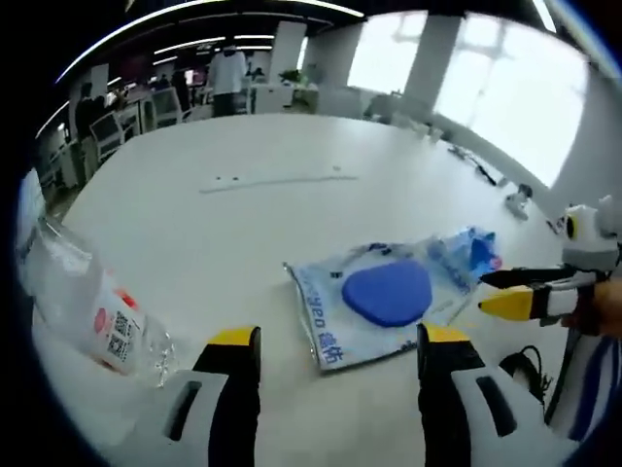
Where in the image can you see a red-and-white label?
[117,332]

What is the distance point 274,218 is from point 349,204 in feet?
0.403

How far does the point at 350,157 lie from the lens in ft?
1.580

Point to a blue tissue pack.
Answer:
[471,254]

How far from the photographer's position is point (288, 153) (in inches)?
17.17

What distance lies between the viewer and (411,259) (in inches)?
9.91

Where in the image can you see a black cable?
(525, 365)

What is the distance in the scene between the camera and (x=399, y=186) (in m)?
0.419

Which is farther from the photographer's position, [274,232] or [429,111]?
[429,111]

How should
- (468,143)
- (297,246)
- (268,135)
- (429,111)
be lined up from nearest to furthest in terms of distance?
(297,246)
(268,135)
(468,143)
(429,111)

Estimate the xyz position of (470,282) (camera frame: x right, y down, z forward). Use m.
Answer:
(0.180, 0.055, 0.216)

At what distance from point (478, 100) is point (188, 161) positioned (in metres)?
2.701

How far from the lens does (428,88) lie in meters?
2.009

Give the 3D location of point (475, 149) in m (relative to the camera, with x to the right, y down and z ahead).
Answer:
(1.655, -1.028, 1.755)

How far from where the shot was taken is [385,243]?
262 mm

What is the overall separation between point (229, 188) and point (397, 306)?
0.984ft

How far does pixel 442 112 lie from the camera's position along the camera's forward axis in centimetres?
198.7

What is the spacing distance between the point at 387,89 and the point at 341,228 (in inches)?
143.46

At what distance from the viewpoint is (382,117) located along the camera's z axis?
1.772m

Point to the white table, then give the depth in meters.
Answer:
[243,233], 0.240 meters

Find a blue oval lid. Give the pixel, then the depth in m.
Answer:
(384, 297), 0.199 m

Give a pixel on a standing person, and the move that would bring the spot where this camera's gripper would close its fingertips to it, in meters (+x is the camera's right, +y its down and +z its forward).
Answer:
[228,78], offset (-1.161, -1.893, 1.473)

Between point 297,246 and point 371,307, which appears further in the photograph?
point 297,246
